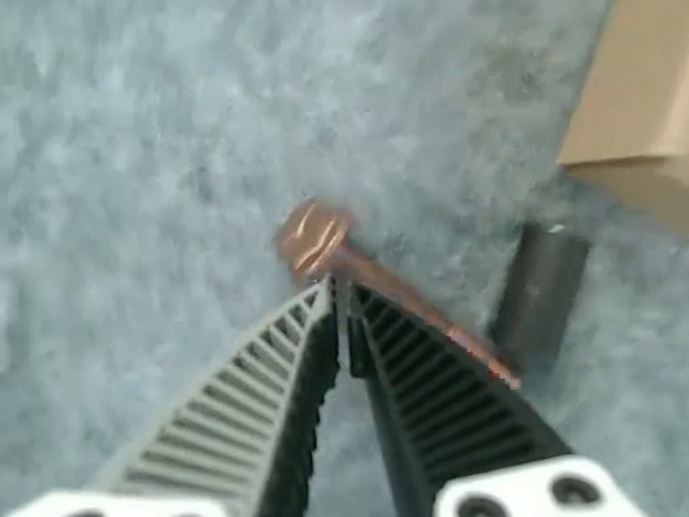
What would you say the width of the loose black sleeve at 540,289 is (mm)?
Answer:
The real-world width of the loose black sleeve at 540,289 is close to 18 millimetres.
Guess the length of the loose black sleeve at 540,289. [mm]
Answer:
The real-world length of the loose black sleeve at 540,289 comes to approximately 39 millimetres.
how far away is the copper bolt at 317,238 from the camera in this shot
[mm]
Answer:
The depth of the copper bolt at 317,238 is 133 millimetres.
